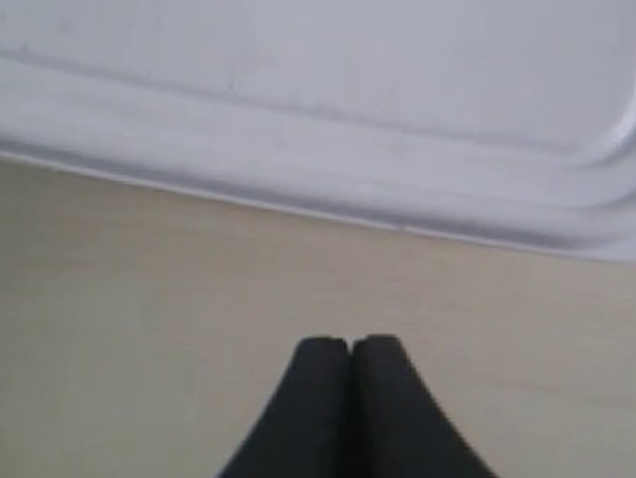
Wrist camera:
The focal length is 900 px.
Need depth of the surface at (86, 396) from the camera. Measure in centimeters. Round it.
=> 22 centimeters
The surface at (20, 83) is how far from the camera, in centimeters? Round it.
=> 15 centimeters
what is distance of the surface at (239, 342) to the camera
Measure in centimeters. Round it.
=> 22 centimeters
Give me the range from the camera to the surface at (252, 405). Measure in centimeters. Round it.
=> 22 centimeters
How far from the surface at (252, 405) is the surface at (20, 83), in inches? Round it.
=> 4 inches
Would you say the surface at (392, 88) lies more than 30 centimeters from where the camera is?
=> no
